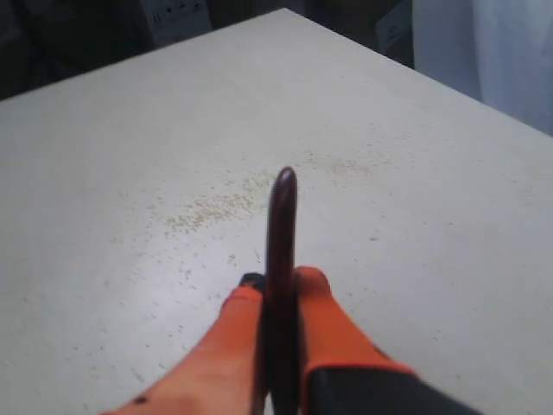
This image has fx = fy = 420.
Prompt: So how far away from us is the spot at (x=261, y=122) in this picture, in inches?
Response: 19.4 in

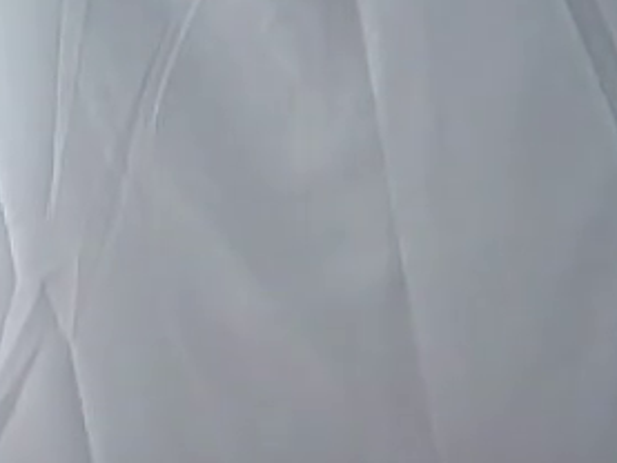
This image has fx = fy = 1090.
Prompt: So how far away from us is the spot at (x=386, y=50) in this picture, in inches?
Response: 30.6 in

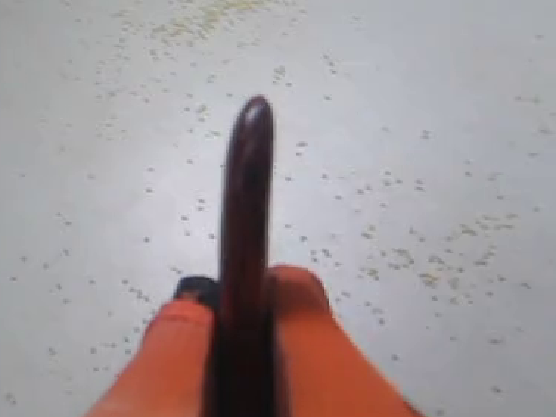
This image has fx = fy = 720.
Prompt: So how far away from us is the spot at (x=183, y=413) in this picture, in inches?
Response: 3.2 in

